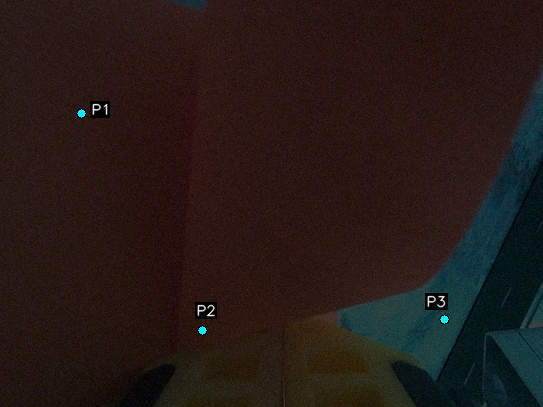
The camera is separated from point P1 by 4 cm.
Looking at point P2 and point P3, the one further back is point P3.
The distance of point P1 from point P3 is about 28 cm.
